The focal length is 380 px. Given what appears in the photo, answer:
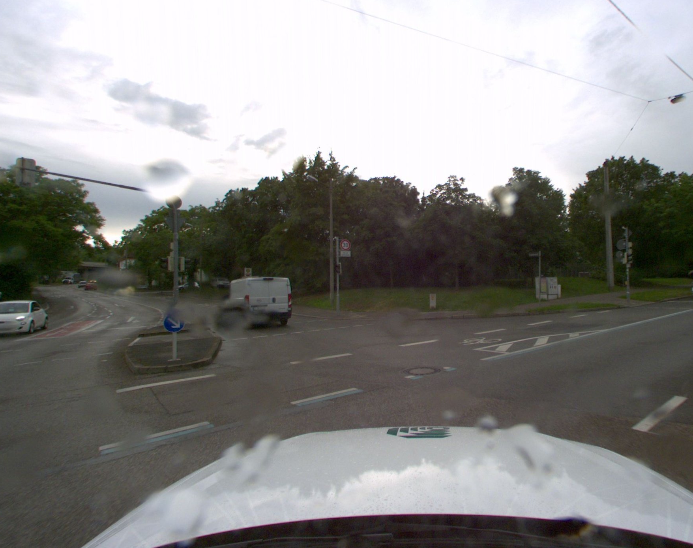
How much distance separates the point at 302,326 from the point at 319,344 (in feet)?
21.0

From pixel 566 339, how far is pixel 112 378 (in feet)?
33.4

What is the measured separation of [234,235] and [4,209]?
19656mm

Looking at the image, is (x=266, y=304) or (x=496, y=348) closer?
(x=496, y=348)

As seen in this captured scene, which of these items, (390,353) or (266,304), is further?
(266,304)

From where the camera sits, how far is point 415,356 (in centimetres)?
797

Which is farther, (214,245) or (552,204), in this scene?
(214,245)

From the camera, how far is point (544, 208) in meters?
28.1

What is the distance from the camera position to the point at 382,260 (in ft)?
96.8

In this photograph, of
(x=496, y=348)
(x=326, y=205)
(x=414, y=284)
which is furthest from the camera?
(x=326, y=205)

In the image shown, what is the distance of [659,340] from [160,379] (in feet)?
34.7

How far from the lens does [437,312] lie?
2005cm

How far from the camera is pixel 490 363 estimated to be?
6.87 metres

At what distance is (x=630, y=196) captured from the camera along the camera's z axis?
32029 millimetres

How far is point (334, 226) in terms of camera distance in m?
35.7

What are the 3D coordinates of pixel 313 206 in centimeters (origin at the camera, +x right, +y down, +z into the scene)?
(-283, -626, 3752)

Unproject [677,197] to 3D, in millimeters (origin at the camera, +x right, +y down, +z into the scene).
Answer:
(29328, -6783, 29534)

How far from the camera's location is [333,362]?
26.6 feet

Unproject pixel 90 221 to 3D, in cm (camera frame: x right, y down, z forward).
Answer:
(-2675, -543, 4673)

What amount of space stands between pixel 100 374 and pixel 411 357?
6.33 m

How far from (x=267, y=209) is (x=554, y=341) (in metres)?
40.8

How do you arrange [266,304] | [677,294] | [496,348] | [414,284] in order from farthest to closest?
[414,284] > [677,294] > [266,304] > [496,348]

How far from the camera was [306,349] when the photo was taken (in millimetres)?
10416
